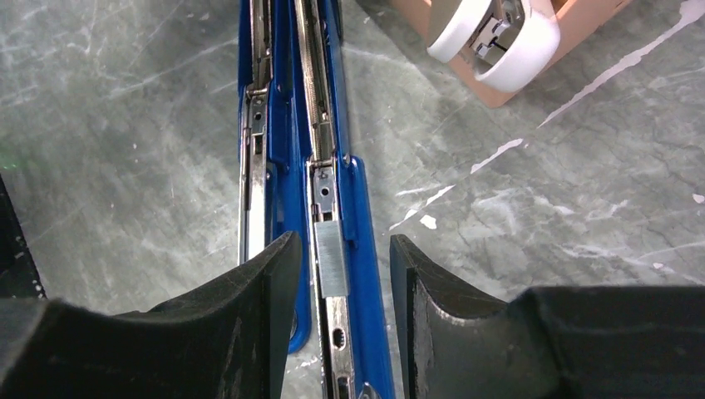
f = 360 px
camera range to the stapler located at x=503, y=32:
0.122 meters
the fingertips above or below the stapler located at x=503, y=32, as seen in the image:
below
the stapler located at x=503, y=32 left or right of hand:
right
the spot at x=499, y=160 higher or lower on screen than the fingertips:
higher
